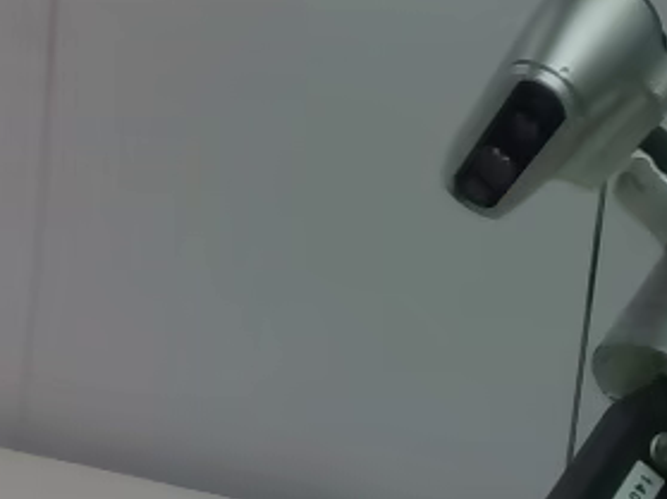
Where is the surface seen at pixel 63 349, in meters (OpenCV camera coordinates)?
(-0.175, 0.065, 0.966)

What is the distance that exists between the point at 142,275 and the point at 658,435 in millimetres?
546

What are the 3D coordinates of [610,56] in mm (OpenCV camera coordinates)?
(92, -65, 481)

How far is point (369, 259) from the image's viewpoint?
34.87 inches

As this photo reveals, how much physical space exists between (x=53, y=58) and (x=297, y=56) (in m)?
0.165

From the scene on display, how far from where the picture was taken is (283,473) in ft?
3.023

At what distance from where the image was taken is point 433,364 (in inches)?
34.60

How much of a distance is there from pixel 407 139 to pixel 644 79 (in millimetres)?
386

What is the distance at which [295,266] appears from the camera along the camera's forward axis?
90.3cm

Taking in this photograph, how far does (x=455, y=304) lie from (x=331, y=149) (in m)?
0.121

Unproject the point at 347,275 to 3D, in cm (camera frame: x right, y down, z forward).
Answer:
(0.9, 1.6, 89.2)

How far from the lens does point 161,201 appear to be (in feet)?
3.050

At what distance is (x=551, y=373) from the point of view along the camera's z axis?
853 mm

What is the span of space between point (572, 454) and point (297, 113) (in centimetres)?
26.5

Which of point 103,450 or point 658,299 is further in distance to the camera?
point 103,450

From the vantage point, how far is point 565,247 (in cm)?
84.2

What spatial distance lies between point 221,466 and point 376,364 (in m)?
0.126

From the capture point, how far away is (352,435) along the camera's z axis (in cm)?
90.2

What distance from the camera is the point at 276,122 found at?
89.7cm

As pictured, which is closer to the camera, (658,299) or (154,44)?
(658,299)

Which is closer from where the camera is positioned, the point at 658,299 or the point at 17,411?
the point at 658,299
